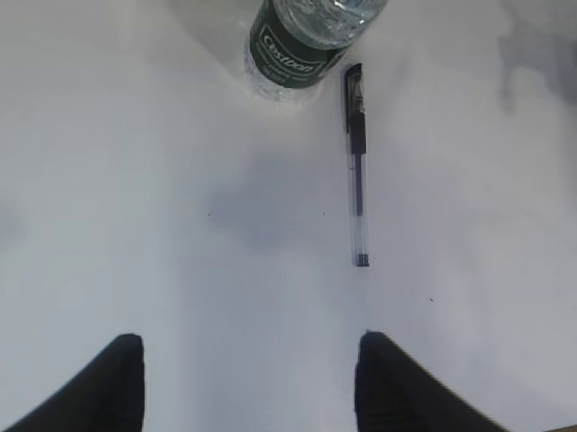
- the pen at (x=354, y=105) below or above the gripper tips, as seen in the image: Above
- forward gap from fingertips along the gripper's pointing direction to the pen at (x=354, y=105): 29 cm
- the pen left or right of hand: Right
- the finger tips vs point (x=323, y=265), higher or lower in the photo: Lower
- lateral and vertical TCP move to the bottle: Right 3 cm; up 7 cm
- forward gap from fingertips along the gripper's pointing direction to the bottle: 21 cm
